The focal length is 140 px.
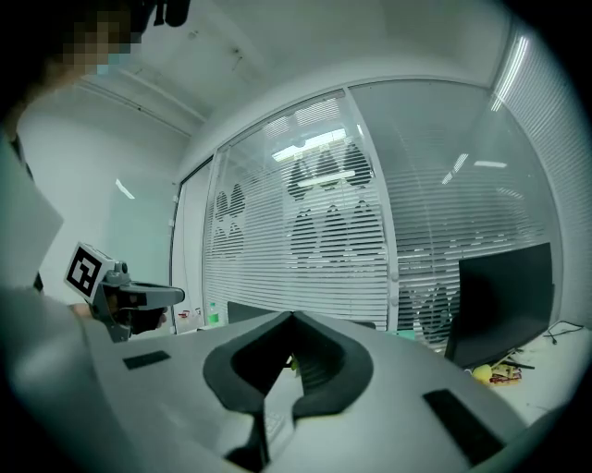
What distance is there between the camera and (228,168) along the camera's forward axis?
40.05 inches

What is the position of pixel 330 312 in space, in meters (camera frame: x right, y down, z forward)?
(0.152, 0.323, 0.569)

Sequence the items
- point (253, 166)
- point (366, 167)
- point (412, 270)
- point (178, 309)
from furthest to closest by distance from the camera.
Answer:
point (178, 309)
point (253, 166)
point (366, 167)
point (412, 270)

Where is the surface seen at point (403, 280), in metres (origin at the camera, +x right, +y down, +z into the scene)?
(0.424, 0.160, 0.461)

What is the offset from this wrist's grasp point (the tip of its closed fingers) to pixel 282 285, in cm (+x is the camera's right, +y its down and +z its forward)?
(-6.5, 18.1, 59.4)

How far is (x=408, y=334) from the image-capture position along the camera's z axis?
0.36 m

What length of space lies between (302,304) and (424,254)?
22.64 inches

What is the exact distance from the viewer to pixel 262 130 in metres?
0.91

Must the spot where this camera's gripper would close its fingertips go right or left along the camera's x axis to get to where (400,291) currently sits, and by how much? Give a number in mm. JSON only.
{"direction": "right", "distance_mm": 418}

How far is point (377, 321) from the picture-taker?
473mm

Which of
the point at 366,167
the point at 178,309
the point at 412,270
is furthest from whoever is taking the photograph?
the point at 178,309

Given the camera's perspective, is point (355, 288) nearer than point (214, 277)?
Yes

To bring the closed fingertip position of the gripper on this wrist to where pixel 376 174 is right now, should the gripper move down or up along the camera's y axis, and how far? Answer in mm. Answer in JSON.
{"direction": "up", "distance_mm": 336}

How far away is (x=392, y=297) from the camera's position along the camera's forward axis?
438mm

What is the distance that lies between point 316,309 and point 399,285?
0.37m

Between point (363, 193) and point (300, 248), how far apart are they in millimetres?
399

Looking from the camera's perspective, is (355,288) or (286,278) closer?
(355,288)

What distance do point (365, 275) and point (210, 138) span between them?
196.3 cm

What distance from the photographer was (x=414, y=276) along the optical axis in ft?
1.46

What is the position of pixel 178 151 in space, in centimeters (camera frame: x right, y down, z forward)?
(-179.8, -136.6, 154.4)

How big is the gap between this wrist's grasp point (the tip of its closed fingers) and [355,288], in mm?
531

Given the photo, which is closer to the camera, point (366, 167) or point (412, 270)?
point (412, 270)

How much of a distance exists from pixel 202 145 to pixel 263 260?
65.42 inches

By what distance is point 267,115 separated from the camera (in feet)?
2.85

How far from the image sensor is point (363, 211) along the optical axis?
58.1cm

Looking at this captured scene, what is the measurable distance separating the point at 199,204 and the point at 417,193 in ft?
5.45

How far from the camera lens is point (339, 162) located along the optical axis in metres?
0.65
